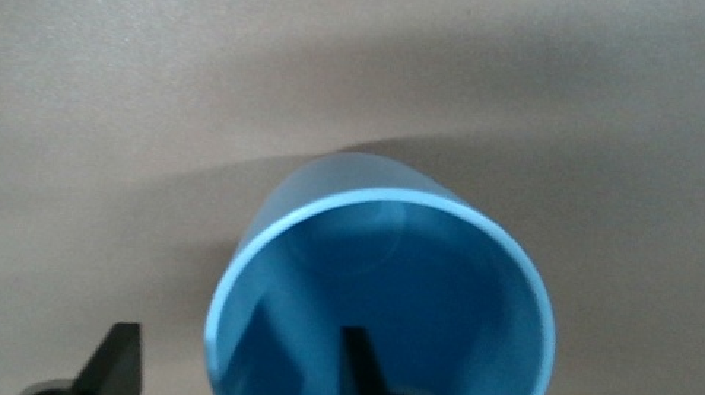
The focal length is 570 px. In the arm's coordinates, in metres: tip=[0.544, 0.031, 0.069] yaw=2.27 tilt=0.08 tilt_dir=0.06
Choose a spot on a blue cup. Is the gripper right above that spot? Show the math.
Blue cup: pixel (359, 242)
Spot straight below the gripper: (258, 282)
Gap right in the picture ~ 0.042 m
Gap up in the picture ~ 0.018 m
Picture right, in the arm's axes = (cos(yaw), sin(yaw)) = (cos(2.27), sin(2.27)) = (-0.644, 0.765)
Picture up, in the arm's axes = (-sin(yaw), cos(yaw)) = (-0.765, -0.644)
Move = gap right * picture right + gap up * picture up = 0.042 * (-0.644, 0.765) + 0.018 * (-0.765, -0.644) = (-0.041, 0.021) m
Target = tip + move = (0.544, 0.031) + (-0.041, 0.021) = (0.503, 0.052) m
Length of the move = sqrt((-0.041)**2 + 0.021**2) = 0.046 m
Lined up (within 0.02 m)? 0.046 >= 0.02, so no
